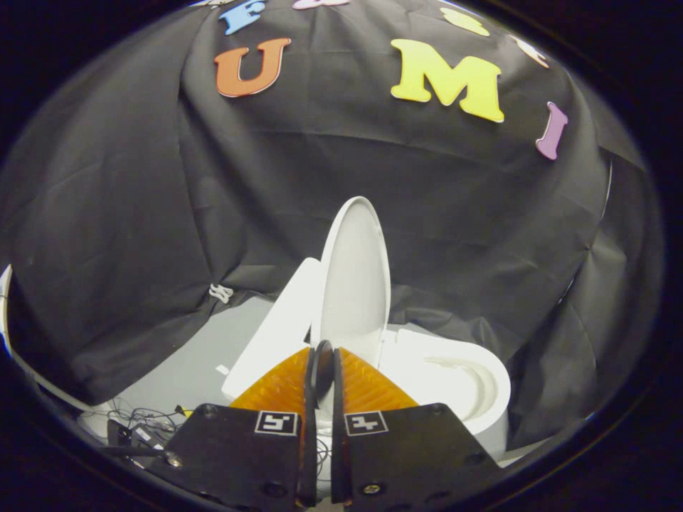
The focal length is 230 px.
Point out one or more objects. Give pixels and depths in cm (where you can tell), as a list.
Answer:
- black cloth wall (100, 235)
- white toilet lid (355, 277)
- open toilet bowl (470, 384): 51.8 cm

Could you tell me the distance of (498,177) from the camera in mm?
677

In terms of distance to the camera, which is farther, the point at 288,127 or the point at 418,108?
the point at 288,127

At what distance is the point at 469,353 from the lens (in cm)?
51.4

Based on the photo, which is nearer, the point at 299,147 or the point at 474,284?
the point at 299,147

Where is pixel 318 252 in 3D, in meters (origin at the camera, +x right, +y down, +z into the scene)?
(-0.109, -0.021, 1.080)

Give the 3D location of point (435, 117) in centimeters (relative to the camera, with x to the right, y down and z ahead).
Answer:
(33.3, -54.4, 59.4)

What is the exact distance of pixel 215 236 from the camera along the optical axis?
3.247 ft

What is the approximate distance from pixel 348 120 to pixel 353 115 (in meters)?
0.031

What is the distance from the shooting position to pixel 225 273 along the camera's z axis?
1.083 metres

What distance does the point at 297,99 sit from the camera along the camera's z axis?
25.34 inches

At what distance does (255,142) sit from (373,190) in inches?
21.05

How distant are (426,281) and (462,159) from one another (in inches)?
27.21

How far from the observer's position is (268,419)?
6.0 centimetres

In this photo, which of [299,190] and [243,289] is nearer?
[299,190]

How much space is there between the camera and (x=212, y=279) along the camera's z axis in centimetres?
104.0

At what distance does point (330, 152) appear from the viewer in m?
0.777

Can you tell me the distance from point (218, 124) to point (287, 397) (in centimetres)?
107.1
